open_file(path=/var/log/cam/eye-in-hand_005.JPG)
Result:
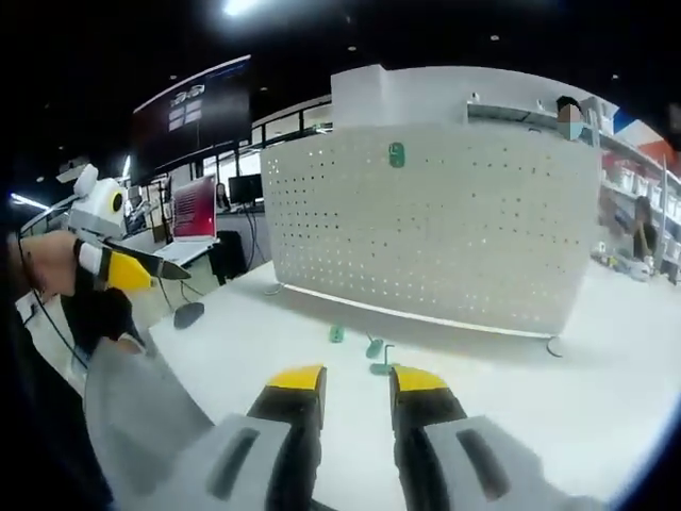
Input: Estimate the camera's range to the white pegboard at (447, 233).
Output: 356 millimetres
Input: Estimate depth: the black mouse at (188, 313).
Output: 447 millimetres
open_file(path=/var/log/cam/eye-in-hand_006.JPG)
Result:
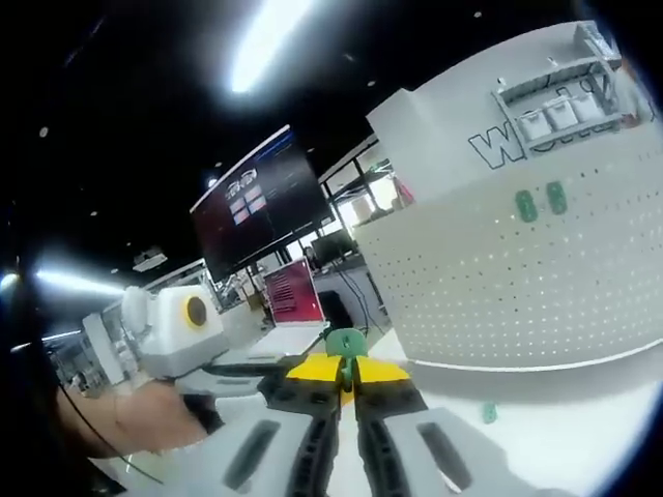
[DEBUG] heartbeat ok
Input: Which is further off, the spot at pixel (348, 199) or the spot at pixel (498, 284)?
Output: the spot at pixel (348, 199)
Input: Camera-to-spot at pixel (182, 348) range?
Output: 112 millimetres
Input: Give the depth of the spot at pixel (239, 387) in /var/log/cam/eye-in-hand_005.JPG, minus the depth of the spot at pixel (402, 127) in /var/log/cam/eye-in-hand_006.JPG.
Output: -2209 millimetres
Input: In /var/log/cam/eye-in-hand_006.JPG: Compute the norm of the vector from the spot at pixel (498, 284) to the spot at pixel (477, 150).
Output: 2593 millimetres
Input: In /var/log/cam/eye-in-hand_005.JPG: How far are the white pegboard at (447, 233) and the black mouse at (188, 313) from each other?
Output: 611 millimetres
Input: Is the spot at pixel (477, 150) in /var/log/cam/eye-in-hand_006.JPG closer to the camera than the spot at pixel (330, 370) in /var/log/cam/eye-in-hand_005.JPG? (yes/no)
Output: no
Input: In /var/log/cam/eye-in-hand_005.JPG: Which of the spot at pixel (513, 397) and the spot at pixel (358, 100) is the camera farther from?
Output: the spot at pixel (358, 100)
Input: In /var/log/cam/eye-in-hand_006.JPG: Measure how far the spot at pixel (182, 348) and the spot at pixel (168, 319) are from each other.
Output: 23 millimetres
